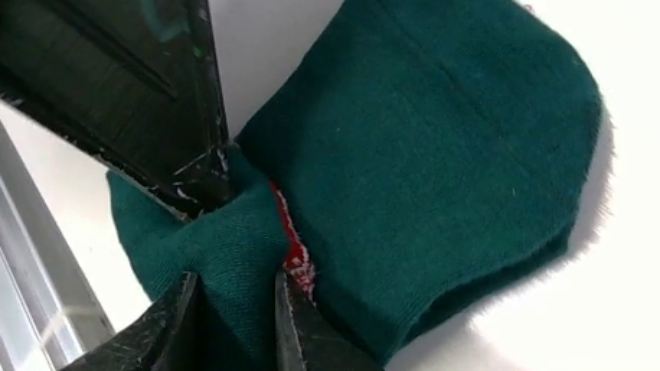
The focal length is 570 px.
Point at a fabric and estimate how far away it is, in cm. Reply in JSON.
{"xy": [427, 140], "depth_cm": 13.6}
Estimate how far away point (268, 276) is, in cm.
13.8
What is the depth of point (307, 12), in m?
0.174
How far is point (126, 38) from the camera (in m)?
0.128
